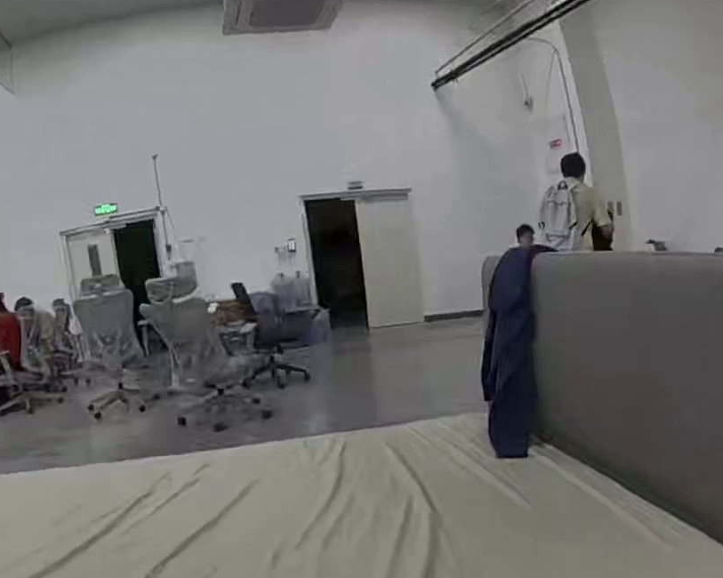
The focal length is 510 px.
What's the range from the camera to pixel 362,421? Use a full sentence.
Pixel 362,421 has a depth from the camera of 331.8 centimetres.
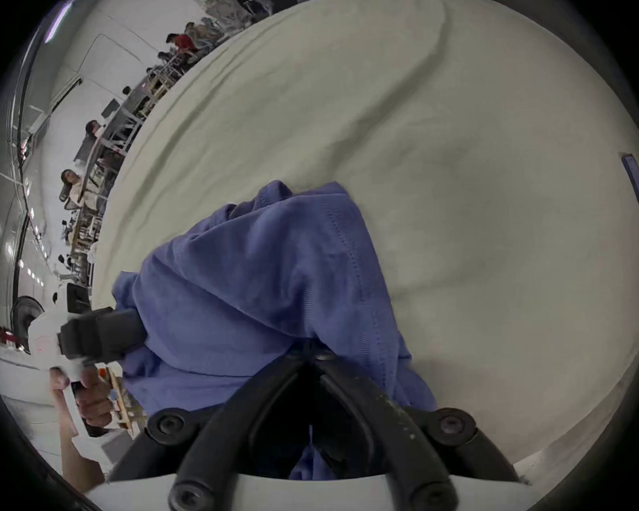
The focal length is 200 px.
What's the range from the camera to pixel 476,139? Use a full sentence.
Pixel 476,139 has a depth from the camera of 9.4 centimetres.
